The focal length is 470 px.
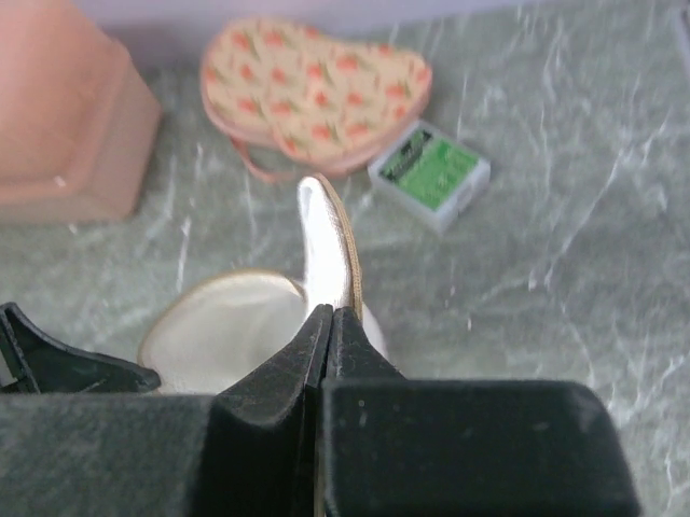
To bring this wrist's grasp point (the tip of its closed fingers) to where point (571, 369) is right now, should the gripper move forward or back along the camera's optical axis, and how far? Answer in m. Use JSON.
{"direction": "forward", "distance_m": 0.279}

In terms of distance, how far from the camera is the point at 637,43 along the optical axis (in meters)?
0.538

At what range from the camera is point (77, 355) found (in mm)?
334

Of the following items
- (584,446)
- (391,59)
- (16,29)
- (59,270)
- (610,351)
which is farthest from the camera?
(59,270)

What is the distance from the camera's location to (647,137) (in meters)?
0.493

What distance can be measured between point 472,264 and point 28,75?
0.489 m

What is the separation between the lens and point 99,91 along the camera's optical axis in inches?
21.76

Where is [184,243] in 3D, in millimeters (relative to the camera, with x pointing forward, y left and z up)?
(588, 200, 18)

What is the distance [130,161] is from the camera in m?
0.607

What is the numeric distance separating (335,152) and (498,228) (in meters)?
0.203

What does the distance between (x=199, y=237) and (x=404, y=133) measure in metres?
0.280

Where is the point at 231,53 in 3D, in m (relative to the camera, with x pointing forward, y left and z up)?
(0.633, 0.154, 0.279)

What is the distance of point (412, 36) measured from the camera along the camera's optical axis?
0.624 m

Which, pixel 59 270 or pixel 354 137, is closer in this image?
pixel 354 137

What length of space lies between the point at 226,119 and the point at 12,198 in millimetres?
263

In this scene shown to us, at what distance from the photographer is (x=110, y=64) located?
22.30 inches

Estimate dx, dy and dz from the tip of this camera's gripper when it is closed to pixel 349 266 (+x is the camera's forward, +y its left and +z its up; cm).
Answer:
(0.7, -0.5, 1.5)

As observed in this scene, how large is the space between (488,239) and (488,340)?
0.109 metres

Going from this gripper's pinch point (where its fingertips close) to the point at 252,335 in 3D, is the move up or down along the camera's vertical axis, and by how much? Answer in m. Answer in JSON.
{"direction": "down", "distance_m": 0.039}

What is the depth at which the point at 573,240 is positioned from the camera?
472 millimetres

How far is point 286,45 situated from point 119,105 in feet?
0.750

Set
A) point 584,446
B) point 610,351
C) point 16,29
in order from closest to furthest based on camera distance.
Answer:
point 584,446 → point 610,351 → point 16,29

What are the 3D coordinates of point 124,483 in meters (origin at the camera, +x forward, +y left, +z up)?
(0.030, 0.014, -0.014)

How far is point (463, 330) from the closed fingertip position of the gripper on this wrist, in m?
0.344

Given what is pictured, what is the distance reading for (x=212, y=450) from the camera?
0.116 ft

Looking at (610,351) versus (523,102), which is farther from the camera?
(523,102)
